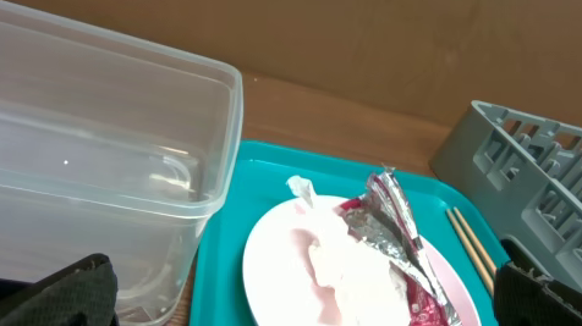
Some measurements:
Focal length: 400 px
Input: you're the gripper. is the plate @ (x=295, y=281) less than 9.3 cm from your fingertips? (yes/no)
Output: no
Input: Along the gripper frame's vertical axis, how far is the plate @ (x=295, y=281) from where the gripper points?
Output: down: 15.1 cm
